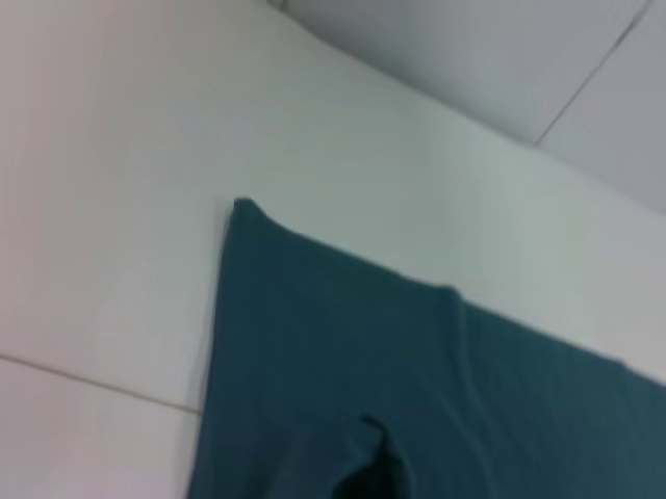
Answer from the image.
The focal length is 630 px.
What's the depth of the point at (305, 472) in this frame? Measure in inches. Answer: 12.7 inches or so.
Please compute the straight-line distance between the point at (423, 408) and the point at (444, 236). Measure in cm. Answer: Estimated: 22.0 centimetres.
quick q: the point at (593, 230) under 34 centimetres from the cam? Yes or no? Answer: No.
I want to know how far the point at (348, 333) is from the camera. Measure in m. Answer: Looks like 0.416 metres.
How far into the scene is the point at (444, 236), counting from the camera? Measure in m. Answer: The camera is 0.584 metres from the point at (444, 236).
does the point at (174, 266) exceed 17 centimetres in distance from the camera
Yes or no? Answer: Yes.
